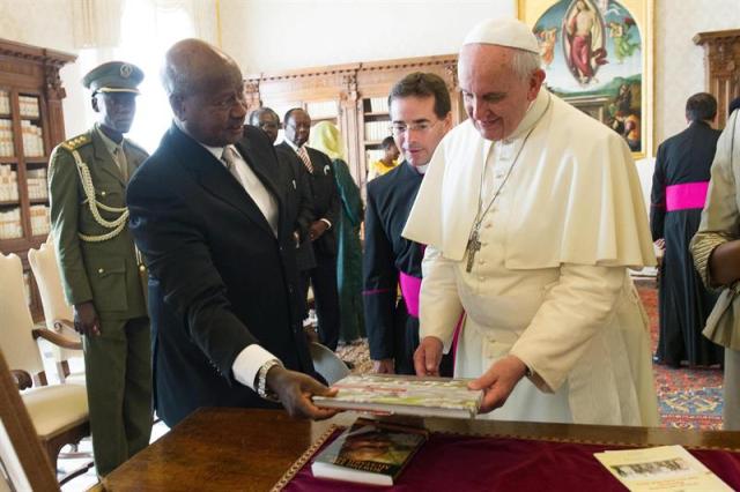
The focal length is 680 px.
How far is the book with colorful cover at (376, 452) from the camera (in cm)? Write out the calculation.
Endpoints: (311, 472), (426, 431)
Physical span ~ 24.5 cm
Span in the image = sqrt((426 - 311)**2 + (472 - 431)**2) = 122 px
Depth = focal length * physical span / span in the image = 680 * 24.5 / 122 = 136.6 cm
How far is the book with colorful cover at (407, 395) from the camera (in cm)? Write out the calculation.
Endpoints: (313, 396), (479, 407)
Physical span ~ 32.0 cm
Span in the image = sqrt((479 - 313)**2 + (407 - 396)**2) = 166 px
Depth = focal length * physical span / span in the image = 680 * 32.0 / 166 = 131.1 cm
